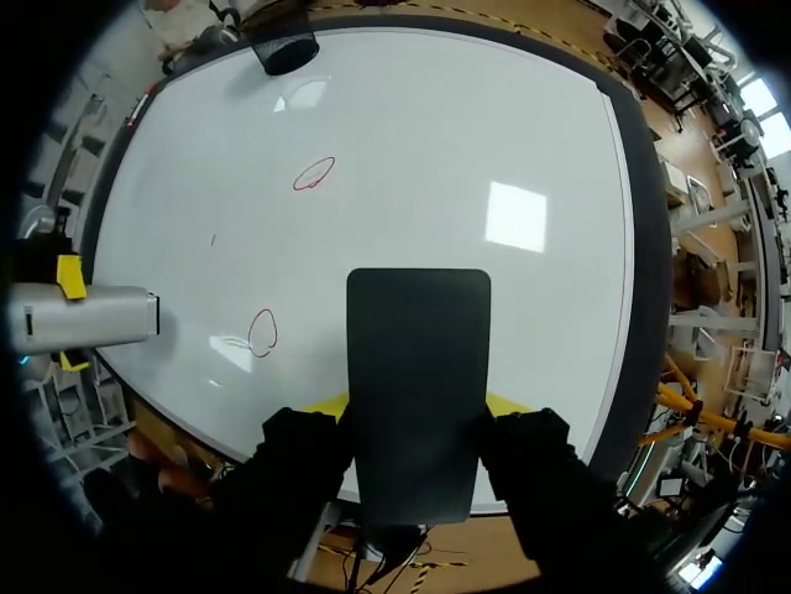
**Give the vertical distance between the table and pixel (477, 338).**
124 mm

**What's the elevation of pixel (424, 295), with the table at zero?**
124 mm

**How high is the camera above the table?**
211 mm

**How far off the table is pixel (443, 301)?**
124 mm

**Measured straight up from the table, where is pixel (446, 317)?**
124 mm

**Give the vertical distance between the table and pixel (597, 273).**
0 mm

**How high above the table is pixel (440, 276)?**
124 mm

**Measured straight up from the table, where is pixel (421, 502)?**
127 mm

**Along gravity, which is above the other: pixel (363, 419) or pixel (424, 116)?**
Pixel (363, 419)

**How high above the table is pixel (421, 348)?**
125 mm

